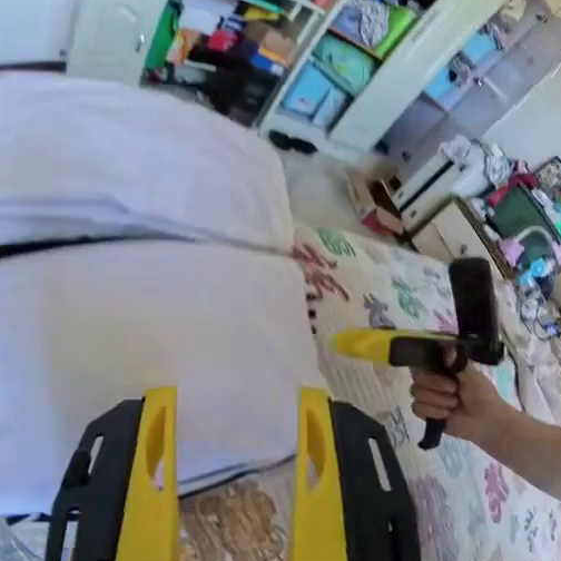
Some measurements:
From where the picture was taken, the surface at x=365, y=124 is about 2.14m away.
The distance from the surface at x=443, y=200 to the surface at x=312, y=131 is 0.96m.
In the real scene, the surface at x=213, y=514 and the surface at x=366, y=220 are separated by 1.85m, point to point.
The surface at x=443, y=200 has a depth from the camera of 1.79m.
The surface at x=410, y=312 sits 0.63m from the camera.
